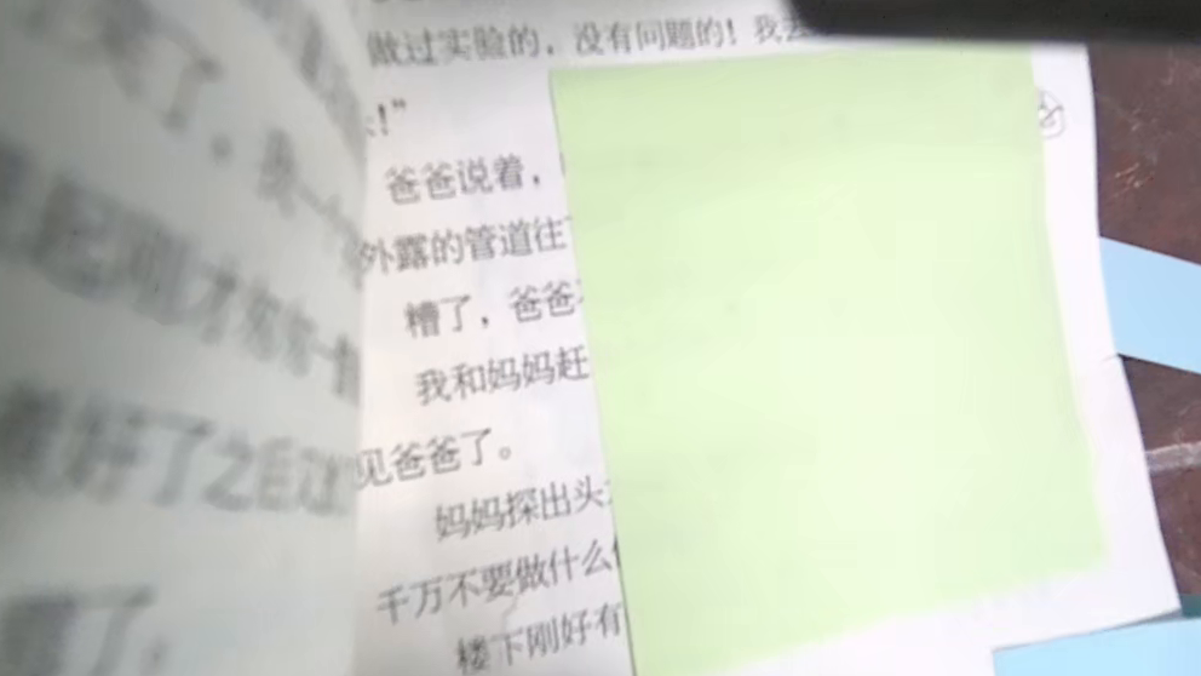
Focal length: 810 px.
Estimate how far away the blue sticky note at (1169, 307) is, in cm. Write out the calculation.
Actual span ≈ 2.1 cm
Edges: (1156, 362), (1181, 261)
Span in the image = sqrt((1181 - 1156)^2 + (362 - 261)^2) = 104 px
Distance from the camera = focal length * actual span / span in the image = 810 * 2.1 / 104 = 16.4 cm
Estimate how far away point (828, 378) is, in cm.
13.1
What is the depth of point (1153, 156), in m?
0.17
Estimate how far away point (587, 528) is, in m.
0.12
